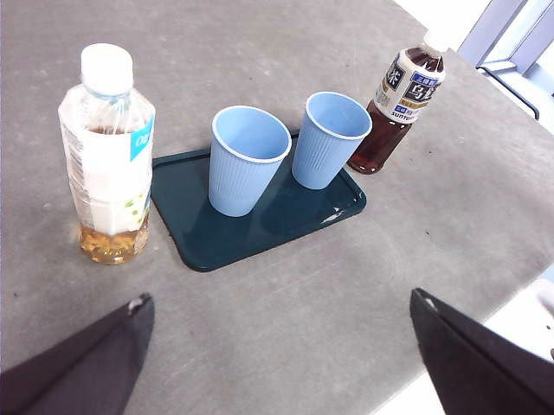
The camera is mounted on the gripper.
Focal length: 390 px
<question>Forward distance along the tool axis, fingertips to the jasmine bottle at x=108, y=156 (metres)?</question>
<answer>0.166 metres.</answer>
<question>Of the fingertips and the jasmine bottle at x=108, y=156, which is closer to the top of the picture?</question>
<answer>The jasmine bottle at x=108, y=156.</answer>
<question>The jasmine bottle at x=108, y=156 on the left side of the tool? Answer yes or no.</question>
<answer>Yes.</answer>
